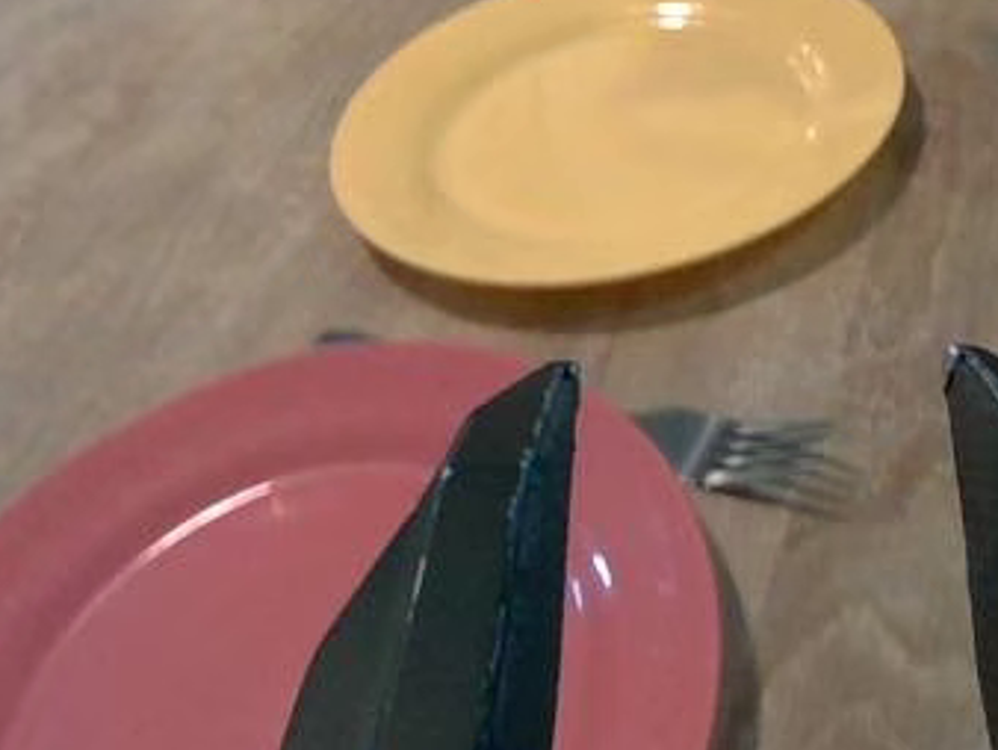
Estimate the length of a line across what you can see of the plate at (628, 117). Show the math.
Real size ≈ 21.9 cm
Opposite edges: (332, 183), (899, 57)
Size in pixels = √((899 − 332)² + (183 − 57)²) = 581 px
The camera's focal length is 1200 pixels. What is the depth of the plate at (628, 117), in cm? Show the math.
Depth = focal length × real size / size in pixels = 1200 × 21.9 / 581 = 45.2 cm
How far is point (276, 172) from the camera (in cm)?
48.9
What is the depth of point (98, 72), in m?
0.590
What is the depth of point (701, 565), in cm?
28.7
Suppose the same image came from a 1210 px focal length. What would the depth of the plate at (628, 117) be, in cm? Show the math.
Depth = focal length × real size / size in pixels = 1210 × 21.9 / 581 = 45.6 cm
